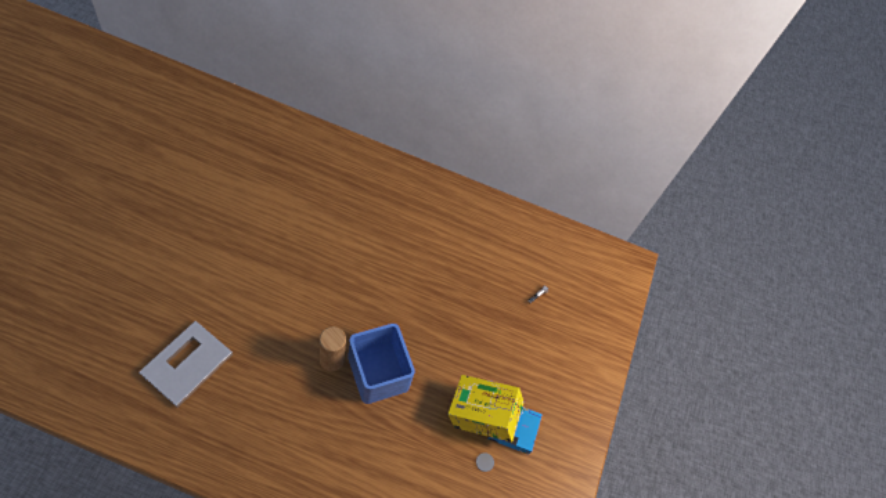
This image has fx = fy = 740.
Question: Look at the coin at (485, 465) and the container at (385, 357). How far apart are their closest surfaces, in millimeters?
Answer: 111

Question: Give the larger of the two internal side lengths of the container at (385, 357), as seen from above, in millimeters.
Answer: 61

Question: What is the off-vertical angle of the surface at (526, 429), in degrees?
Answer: 90

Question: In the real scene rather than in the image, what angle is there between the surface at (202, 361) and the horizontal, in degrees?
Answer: 0

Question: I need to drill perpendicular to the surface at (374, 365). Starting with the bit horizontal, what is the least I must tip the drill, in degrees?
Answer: 90

